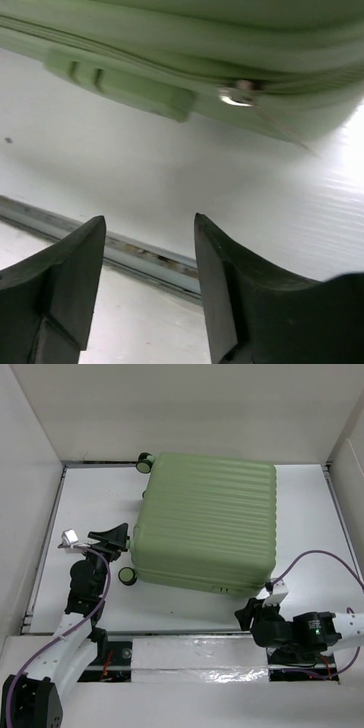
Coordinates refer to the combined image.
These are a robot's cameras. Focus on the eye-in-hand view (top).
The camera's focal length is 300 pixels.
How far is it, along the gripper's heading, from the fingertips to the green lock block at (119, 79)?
1.8 in.
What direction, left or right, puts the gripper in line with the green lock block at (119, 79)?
Going by the photo, left.
